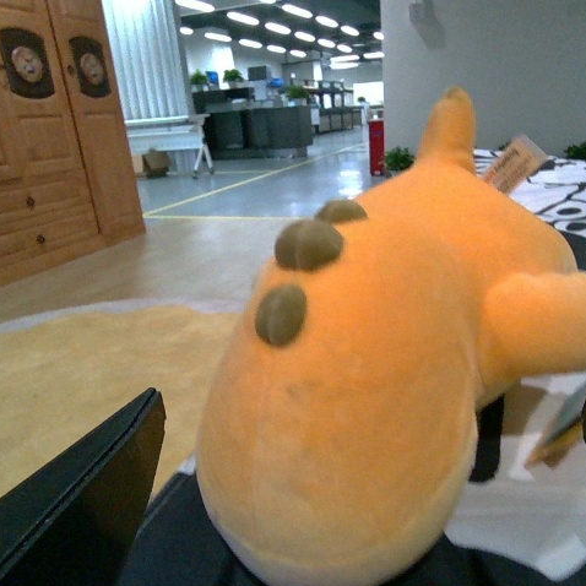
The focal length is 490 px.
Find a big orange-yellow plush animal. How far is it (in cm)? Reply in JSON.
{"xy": [367, 331], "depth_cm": 14.6}
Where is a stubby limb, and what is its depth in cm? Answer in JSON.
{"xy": [551, 321], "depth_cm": 18.3}
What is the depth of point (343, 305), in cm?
14.7
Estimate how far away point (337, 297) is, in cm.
14.8
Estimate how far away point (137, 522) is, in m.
0.090
